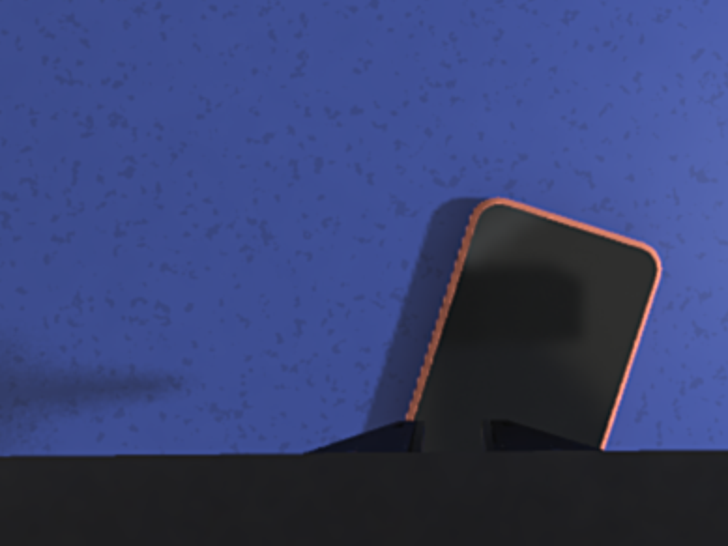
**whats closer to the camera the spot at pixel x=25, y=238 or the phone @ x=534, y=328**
Pretty sure it's the phone @ x=534, y=328.

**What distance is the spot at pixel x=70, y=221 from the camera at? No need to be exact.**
I'd estimate 195 mm.

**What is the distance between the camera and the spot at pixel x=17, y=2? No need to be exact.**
Around 187 mm.

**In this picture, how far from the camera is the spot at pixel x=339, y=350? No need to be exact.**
About 189 mm from the camera.

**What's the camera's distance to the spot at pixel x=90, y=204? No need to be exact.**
Roughly 193 mm.

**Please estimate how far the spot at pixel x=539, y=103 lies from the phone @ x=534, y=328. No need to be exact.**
Best guess: 78 mm.

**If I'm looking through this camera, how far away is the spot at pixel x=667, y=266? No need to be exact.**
169 mm, roughly.

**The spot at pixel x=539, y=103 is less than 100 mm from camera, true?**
No.

